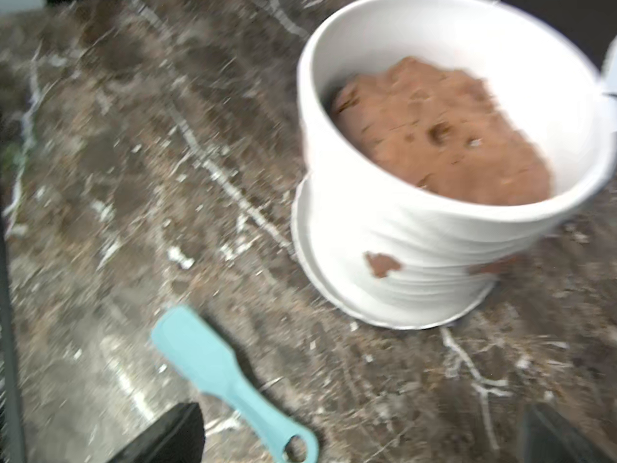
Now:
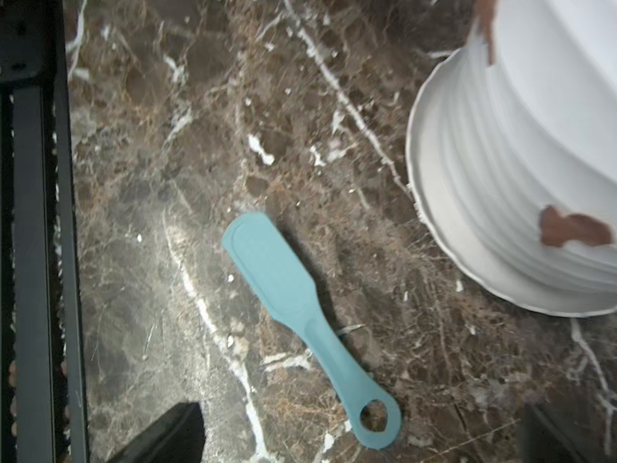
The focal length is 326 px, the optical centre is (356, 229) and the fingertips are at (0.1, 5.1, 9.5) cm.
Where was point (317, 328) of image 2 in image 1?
[239, 390]
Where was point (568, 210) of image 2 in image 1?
[373, 253]
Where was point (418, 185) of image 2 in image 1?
[309, 256]
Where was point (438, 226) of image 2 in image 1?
[328, 283]
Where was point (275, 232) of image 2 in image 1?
[196, 320]
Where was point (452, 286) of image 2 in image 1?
[348, 328]
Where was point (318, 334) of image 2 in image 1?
[241, 394]
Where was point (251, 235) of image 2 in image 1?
[176, 327]
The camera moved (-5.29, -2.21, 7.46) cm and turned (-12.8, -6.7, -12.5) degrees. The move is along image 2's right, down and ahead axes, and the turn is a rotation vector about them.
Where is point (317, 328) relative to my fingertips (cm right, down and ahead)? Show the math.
Same point in image 1: (239, 390)
Lens distortion: small
Corrected for the turn = (239, 390) rotated by (12.8, 6.7, 12.5) degrees = (266, 282)
Parallax in x = 266 - 317 = -51 px
Pixels from centre = 266 - 356 = -90 px
Depth = (focal length * move right - pixels from centre * move ahead) / parallax = (326 * (-5.29) - (-90) * 7.46) / (-51) = (-1724.54 - (-671.4)) / (-51) = -1053.14 / (-51) = 20.6 cm
Right of the camera ~ -2.5 cm
Down from the camera ~ 5.8 cm
Offset = (right, down, depth) - fingertips = (-2.5, 5.8, 20.6) - (0.1, 5.1, 9.5) = (-2.6, 0.7, 11.1) cm
Would closing now pinch that exact spot? no
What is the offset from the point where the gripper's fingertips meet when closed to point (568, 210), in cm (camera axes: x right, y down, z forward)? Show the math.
Same point in image 1: (373, 253)
Lens distortion: small
Corrected for the turn = (373, 253) rotated by (12.8, 6.7, 12.5) degrees = (414, 188)
Parallax in x = 414 - 568 = -154 px
Pixels from centre = 414 - 356 = 58 px
Depth = (focal length * move right - pixels from centre * move ahead) / parallax = (326 * (-5.29) - 58 * 7.46) / (-154) = (-1724.54 - 432.68) / (-154) = -2157.22 / (-154) = 14.0 cm
Right of the camera = (x - centre x) * depth / focal length = (568 - 356) * 14.0 / 326 = 9.1 cm
Down from the camera = (y - centre y) * depth / focal length = (210 - 229) * 14.0 / 326 = -0.8 cm
Offset = (right, down, depth) - fingertips = (9.1, -0.8, 14.0) - (0.1, 5.1, 9.5) = (9.0, -5.9, 4.5) cm
Would closing now pinch that exact spot? no
